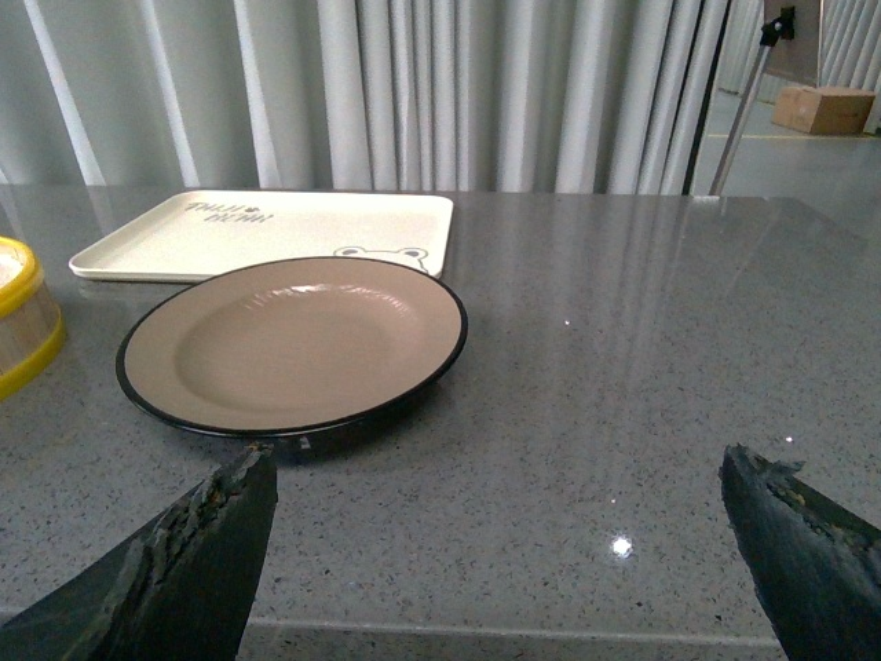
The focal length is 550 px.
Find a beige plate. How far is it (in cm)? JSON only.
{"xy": [285, 347], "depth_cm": 39.6}
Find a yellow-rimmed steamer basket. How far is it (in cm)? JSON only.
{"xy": [32, 327], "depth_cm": 39.5}
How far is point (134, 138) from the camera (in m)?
0.821
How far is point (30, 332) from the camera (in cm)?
39.5
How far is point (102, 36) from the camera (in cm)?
74.8
